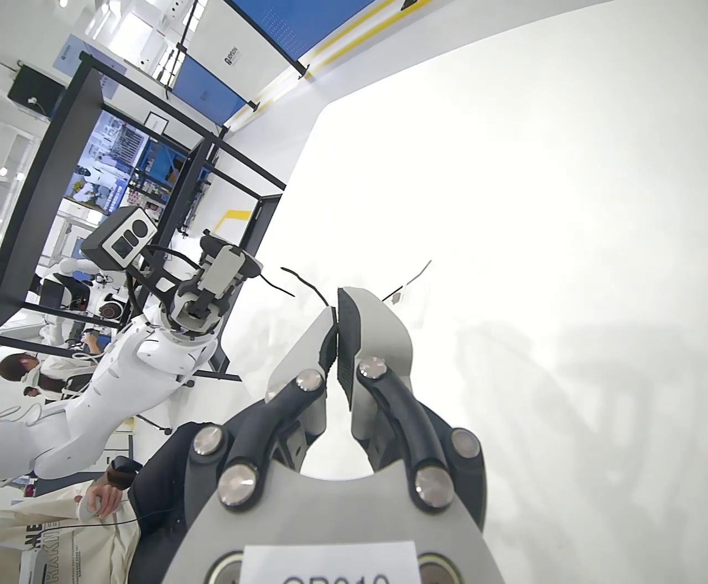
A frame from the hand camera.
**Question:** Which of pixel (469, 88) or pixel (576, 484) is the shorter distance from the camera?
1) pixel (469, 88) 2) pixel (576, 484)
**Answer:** 2

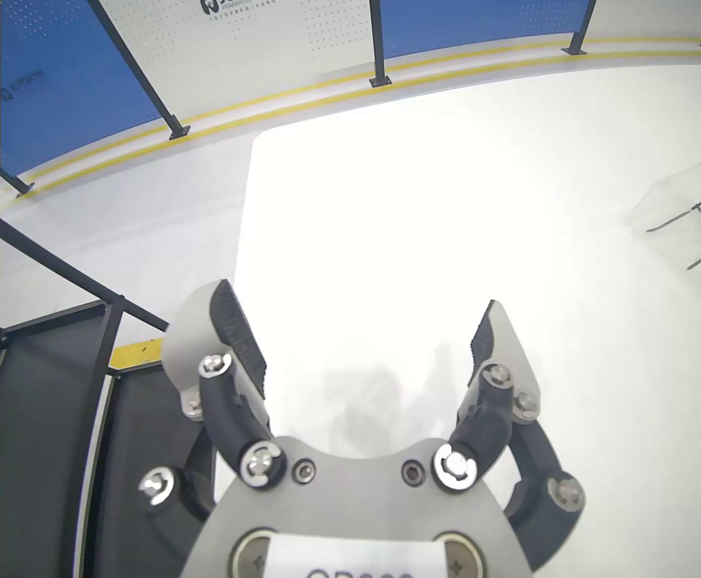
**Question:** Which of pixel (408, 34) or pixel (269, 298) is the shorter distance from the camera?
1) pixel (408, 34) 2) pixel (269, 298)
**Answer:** 2

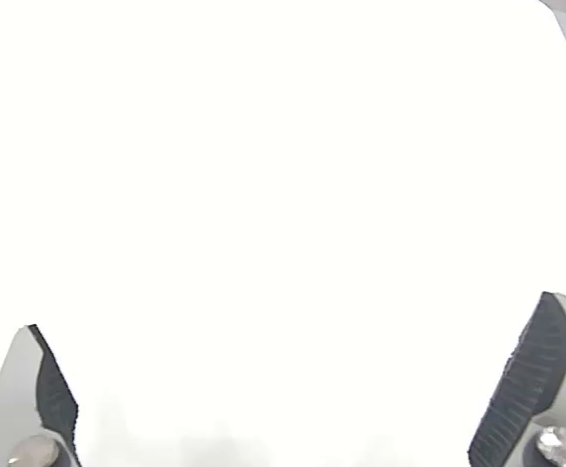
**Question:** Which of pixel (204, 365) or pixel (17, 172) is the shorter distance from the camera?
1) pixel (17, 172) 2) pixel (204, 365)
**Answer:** 2

